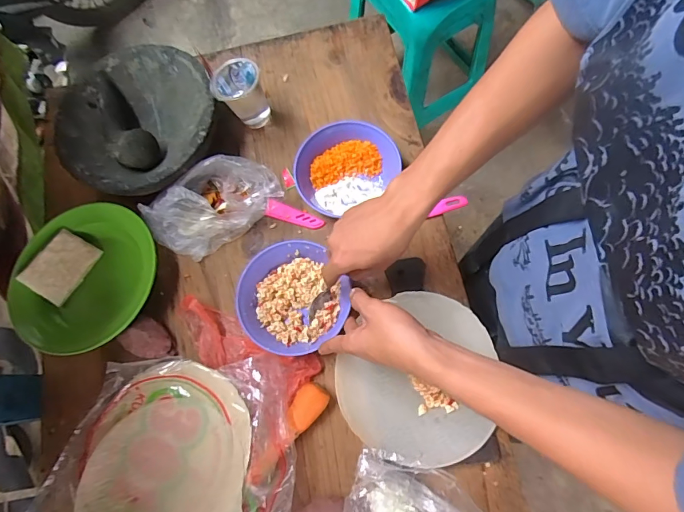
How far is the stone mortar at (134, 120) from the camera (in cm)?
62.8
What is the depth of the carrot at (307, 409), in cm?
52.6
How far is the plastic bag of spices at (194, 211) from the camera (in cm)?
60.0
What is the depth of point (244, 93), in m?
0.602
